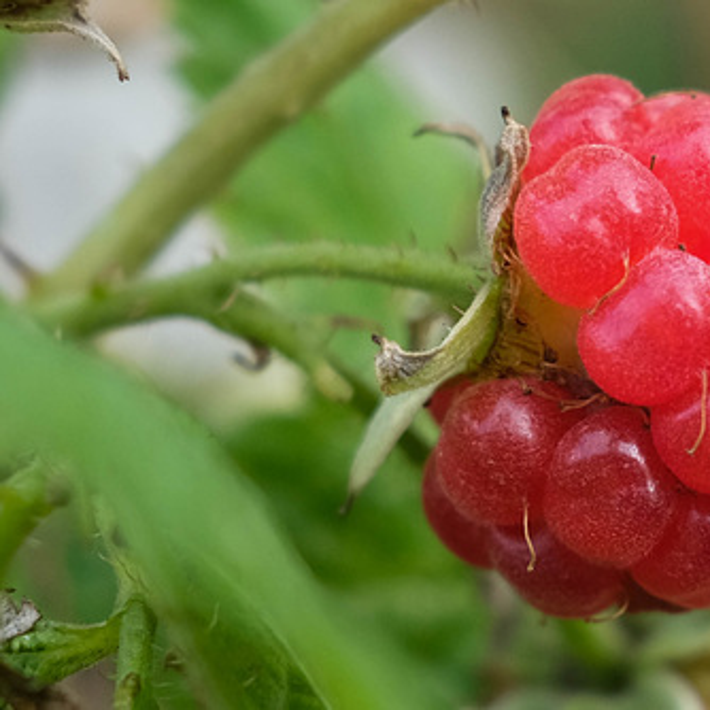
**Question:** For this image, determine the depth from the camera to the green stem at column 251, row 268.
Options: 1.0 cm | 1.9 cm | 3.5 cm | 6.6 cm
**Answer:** 6.6 cm

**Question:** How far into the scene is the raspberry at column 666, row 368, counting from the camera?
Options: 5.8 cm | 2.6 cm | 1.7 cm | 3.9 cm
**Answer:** 5.8 cm

